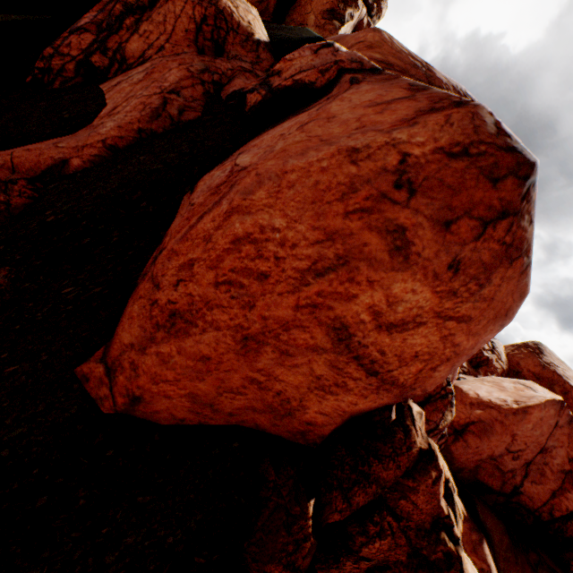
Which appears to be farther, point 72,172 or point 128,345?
point 72,172

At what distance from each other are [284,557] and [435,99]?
4815 mm

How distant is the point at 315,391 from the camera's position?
10.3 feet

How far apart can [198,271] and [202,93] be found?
4721mm

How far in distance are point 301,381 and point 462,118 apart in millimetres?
2854

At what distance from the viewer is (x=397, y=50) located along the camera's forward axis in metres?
7.61

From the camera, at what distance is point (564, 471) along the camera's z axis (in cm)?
2630

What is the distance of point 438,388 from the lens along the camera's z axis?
580 cm

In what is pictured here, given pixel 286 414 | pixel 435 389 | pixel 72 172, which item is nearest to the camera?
pixel 286 414

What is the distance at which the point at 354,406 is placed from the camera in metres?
3.24

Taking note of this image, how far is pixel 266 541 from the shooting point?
3016mm

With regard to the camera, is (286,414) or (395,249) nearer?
(395,249)

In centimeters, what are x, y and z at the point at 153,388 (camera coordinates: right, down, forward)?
(-142, 109, 307)

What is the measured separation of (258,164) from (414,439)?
12.7 ft

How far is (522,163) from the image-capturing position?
229 centimetres

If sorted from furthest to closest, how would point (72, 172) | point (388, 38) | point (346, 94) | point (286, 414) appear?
point (388, 38) > point (72, 172) > point (346, 94) > point (286, 414)

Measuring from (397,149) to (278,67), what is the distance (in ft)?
13.0

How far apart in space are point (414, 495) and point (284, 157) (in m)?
4.20

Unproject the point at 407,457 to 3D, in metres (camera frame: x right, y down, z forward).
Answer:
(1.51, 2.12, 3.56)

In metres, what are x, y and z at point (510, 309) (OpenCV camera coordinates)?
(2.51, 0.26, 3.21)

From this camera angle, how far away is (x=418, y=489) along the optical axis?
137 inches

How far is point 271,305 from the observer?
2641 millimetres

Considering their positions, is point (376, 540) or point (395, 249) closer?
point (395, 249)
